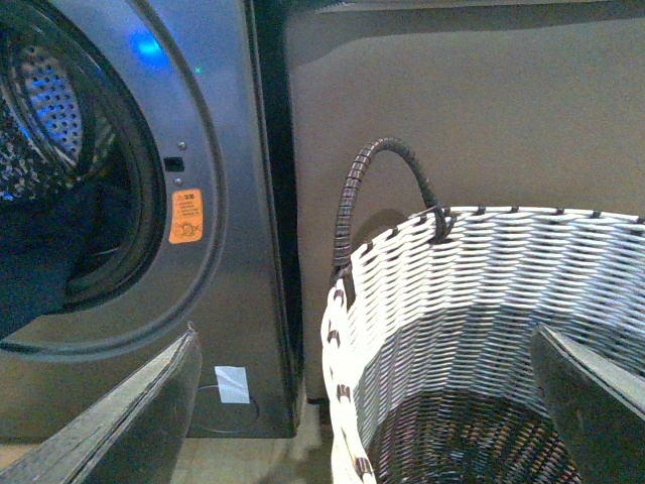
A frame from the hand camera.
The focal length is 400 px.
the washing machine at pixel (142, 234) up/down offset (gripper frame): Down 14.3 centimeters.
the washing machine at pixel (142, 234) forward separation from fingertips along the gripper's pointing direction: 32.0 centimeters.
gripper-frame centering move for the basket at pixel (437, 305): Right 11.1 centimeters, down 19.3 centimeters.
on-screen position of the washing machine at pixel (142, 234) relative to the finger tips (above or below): Above.
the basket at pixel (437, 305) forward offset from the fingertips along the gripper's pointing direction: 25.8 centimeters.
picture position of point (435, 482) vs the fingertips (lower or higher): Lower.
